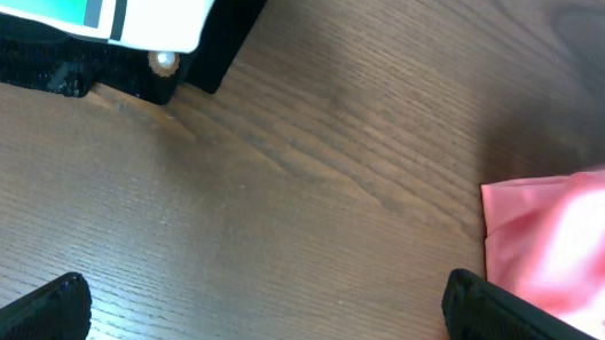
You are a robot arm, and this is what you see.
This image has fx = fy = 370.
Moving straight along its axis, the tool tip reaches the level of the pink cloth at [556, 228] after 17.1 centimetres.
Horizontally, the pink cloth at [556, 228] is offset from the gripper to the right.
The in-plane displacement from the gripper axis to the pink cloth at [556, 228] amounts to 23.8 centimetres to the right and 10.8 centimetres down.
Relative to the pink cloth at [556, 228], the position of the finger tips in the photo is lower.
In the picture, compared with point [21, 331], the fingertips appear higher.
